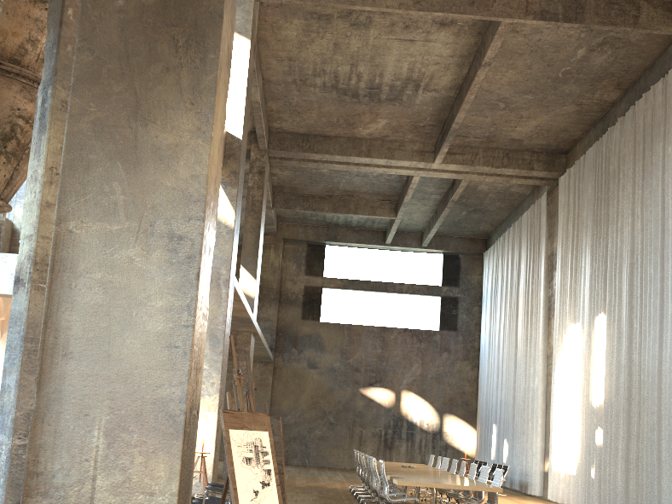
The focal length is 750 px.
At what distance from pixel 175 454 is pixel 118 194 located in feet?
6.39

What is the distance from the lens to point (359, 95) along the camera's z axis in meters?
18.4

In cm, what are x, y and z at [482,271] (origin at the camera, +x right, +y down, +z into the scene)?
(579, 80, 2990)

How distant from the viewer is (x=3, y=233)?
46.2 ft

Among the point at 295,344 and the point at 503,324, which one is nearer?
the point at 503,324

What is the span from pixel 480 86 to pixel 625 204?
416 cm

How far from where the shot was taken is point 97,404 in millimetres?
5212

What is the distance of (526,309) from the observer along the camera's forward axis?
2253 centimetres

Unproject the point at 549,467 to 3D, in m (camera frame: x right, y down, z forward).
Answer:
(5.54, 5.58, 19.02)

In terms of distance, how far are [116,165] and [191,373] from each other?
1.65 metres

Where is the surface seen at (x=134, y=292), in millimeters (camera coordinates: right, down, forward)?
(-1462, 298, 5411)

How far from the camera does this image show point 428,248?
2970 cm

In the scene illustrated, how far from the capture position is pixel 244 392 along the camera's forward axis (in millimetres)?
19136

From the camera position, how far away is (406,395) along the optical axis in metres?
28.6

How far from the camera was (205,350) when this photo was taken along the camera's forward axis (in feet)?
39.8

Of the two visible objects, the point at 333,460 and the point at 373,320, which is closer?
the point at 333,460

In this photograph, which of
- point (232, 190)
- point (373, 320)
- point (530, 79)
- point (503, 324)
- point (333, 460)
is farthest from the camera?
point (373, 320)

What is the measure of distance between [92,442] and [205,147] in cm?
230

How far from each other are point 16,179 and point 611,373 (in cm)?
1234

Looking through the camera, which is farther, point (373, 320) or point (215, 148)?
point (373, 320)

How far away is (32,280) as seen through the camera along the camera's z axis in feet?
21.4

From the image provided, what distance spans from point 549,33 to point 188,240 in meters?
11.7

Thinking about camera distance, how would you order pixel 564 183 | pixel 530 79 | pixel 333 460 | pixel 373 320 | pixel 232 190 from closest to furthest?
pixel 232 190, pixel 530 79, pixel 564 183, pixel 333 460, pixel 373 320
